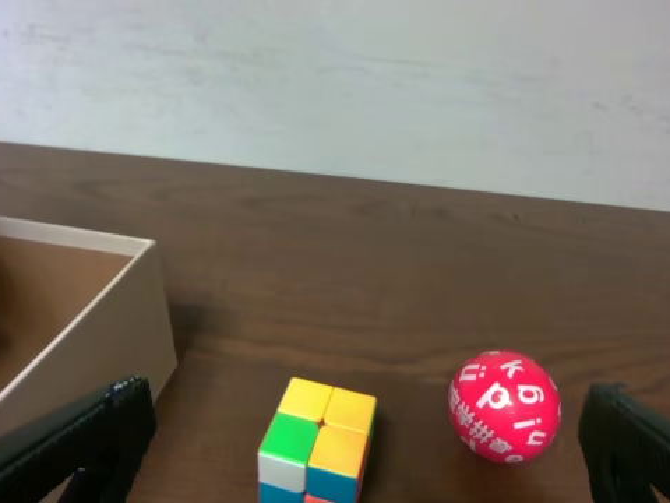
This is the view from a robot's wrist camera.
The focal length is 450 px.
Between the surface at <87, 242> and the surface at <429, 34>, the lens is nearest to the surface at <87, 242>.
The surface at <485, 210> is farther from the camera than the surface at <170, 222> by 7.6 cm.
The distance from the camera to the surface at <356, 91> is 55.5 cm.
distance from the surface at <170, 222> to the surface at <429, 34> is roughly 35.7 cm
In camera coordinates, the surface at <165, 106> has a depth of 58.9 cm.
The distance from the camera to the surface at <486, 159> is 58.4 cm.
